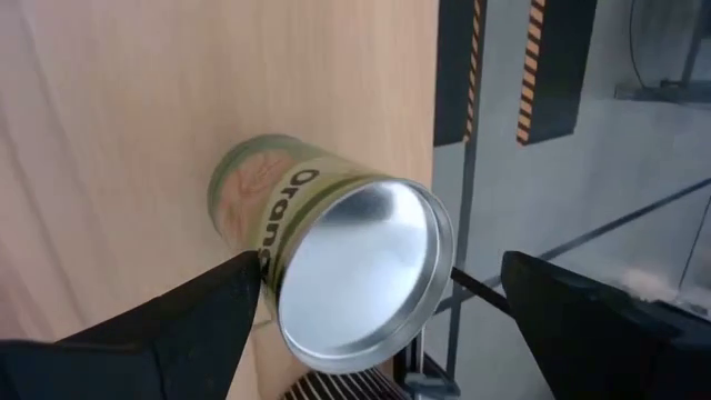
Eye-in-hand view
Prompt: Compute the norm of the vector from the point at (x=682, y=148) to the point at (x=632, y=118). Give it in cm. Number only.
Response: 102

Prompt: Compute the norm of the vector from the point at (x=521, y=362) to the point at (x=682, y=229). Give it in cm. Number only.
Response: 236

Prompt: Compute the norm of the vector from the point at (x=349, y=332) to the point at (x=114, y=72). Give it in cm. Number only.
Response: 14

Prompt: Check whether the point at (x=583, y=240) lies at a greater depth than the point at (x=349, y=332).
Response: Yes

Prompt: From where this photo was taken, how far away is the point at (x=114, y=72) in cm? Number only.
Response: 15

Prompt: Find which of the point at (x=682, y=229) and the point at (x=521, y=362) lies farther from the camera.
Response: point at (x=682, y=229)

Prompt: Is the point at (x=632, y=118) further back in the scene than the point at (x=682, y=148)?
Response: No

